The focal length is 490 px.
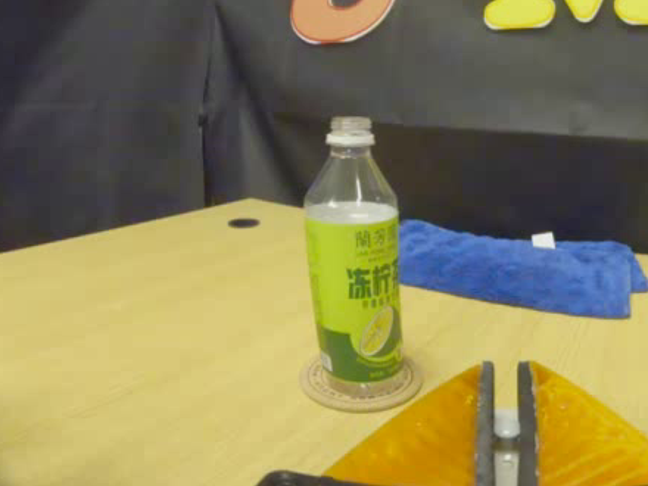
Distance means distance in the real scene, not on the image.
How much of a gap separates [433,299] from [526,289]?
104 mm

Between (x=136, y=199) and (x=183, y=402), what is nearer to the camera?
(x=183, y=402)

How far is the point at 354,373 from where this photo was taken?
0.325 metres

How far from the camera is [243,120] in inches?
45.47

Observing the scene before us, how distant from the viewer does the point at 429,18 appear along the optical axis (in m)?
0.754

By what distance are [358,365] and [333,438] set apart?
0.198 feet

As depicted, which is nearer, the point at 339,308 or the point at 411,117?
the point at 339,308

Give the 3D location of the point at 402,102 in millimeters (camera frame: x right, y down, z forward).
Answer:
(133, -285, 826)

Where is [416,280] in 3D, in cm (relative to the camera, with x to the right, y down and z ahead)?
(10.8, 5.0, 56.9)

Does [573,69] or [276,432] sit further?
[573,69]

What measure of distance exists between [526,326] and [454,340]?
2.98 inches

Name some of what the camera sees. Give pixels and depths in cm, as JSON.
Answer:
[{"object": "folded blue towel", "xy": [517, 268], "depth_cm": 53.8}, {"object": "single wooden desk", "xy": [155, 385], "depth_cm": 35.9}]

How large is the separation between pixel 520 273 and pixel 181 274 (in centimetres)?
43.3

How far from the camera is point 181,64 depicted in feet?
3.605

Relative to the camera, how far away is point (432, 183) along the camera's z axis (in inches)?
32.70

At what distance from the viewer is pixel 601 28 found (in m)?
0.543

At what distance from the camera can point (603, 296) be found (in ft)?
1.474

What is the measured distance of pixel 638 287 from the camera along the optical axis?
46.7 centimetres
